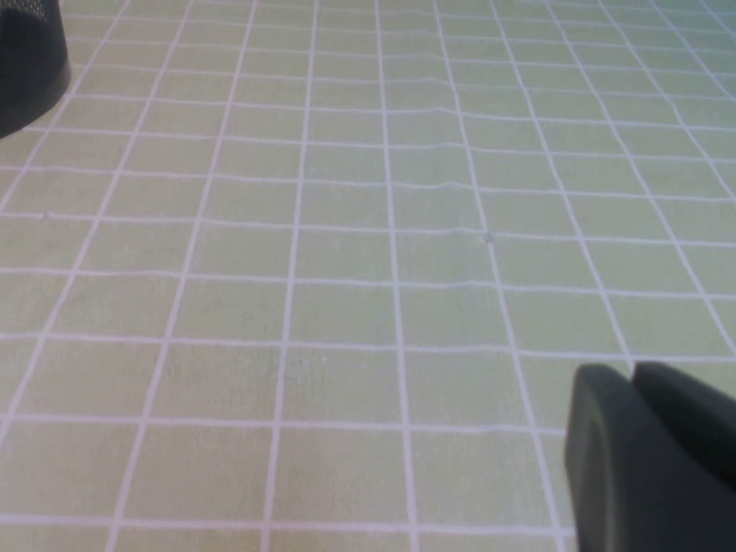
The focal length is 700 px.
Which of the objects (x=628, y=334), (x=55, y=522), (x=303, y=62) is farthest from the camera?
(x=303, y=62)

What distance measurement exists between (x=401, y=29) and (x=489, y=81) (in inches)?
3.49

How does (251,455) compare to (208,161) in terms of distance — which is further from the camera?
(208,161)

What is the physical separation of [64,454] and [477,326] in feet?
0.564

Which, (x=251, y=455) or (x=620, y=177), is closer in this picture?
(x=251, y=455)

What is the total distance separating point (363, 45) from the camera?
49.1cm

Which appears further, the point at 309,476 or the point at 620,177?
the point at 620,177

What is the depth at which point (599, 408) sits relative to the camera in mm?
105

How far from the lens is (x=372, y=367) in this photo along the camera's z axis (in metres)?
0.287

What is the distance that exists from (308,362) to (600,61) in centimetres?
34.9

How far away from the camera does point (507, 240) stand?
35.2cm

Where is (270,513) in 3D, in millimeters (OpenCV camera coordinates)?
(-32, 76, 239)

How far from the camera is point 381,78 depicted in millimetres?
459

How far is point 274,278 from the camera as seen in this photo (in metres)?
0.319

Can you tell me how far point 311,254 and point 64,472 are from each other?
0.143 meters

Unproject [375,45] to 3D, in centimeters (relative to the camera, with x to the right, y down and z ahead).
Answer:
(0.7, -17.2, 49.3)

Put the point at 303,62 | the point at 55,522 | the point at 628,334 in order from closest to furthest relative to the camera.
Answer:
the point at 55,522, the point at 628,334, the point at 303,62

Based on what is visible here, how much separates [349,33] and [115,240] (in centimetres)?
25.9

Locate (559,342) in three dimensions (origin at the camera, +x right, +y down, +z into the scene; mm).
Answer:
(84, 22, 305)

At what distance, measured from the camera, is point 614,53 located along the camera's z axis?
1.692ft

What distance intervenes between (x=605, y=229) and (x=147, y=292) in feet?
0.753

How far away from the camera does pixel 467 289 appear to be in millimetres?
325

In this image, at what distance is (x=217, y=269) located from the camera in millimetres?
321
